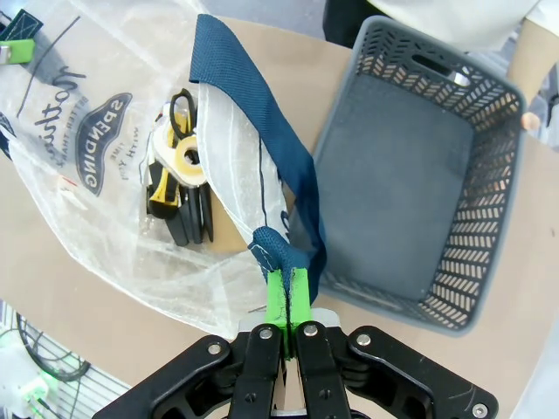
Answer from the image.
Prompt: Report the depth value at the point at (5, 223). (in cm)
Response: 42.9 centimetres.

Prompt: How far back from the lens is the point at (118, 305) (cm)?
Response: 41.3 centimetres.

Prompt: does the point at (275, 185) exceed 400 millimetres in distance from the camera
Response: Nope.

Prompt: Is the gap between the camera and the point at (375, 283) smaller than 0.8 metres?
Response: Yep.

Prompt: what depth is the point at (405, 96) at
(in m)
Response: 0.415 metres.

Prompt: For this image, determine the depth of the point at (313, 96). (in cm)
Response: 41.9 centimetres.

